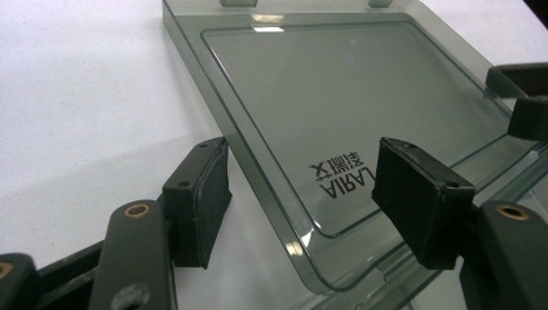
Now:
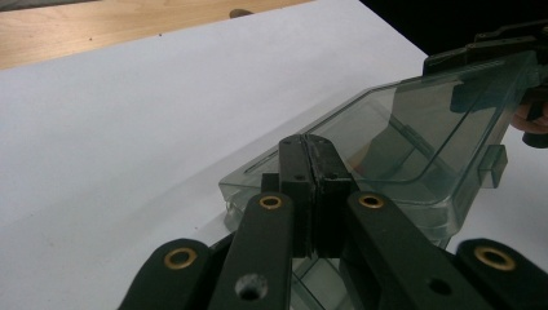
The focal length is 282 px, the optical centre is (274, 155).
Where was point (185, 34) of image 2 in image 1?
out of view
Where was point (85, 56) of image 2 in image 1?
out of view
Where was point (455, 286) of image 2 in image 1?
on the gripper
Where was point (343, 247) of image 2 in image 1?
on the gripper
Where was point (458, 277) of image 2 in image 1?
on the gripper
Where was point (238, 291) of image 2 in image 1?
on the gripper
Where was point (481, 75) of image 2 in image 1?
moved
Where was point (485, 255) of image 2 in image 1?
on the gripper
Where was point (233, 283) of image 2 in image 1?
on the gripper
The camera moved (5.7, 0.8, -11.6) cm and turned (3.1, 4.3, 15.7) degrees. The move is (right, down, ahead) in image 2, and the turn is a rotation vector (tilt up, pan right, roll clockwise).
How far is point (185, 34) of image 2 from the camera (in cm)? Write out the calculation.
In image 1: out of view, so can't triangulate
Depth ~ 32.0 cm
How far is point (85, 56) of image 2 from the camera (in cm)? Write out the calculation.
In image 1: out of view, so can't triangulate
Depth ~ 26.0 cm
